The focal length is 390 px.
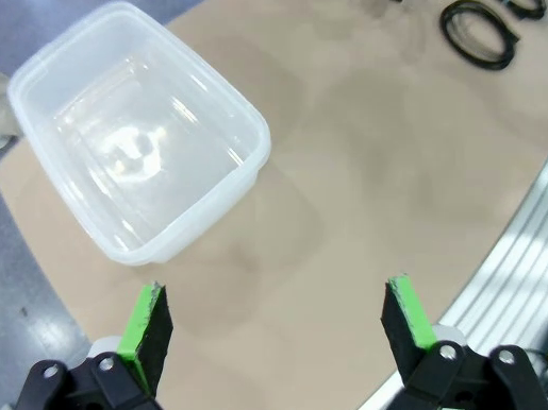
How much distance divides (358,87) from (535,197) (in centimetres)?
43.0

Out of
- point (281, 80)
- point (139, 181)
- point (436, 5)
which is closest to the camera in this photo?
point (139, 181)

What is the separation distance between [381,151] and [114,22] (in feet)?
1.349

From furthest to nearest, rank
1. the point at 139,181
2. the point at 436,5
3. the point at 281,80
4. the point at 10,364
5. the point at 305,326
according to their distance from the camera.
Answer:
the point at 10,364 > the point at 436,5 > the point at 281,80 > the point at 139,181 > the point at 305,326

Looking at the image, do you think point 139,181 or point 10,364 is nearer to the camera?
point 139,181

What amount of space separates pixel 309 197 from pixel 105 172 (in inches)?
10.72

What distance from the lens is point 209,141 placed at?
1.644 feet

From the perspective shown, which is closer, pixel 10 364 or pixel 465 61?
pixel 465 61

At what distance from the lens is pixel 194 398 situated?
39.9 cm

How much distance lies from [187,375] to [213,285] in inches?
4.42

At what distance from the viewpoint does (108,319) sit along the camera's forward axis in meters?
0.429

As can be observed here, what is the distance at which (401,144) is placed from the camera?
50.4cm

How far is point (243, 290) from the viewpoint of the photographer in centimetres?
44.3

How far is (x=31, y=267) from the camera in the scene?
4.425 feet

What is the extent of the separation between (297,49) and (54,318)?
1328 mm

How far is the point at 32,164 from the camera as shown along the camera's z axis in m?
0.501

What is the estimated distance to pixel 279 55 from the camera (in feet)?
1.823

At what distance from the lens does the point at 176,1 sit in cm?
180.9

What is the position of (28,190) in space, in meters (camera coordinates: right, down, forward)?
(-0.361, -0.019, 0.487)

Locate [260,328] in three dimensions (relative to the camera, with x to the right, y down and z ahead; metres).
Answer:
(-0.016, 0.142, 0.427)

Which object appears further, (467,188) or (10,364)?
(10,364)

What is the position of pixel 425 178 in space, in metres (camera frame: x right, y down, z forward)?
(0.202, -0.034, 0.488)

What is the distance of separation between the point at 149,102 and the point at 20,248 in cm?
127.6
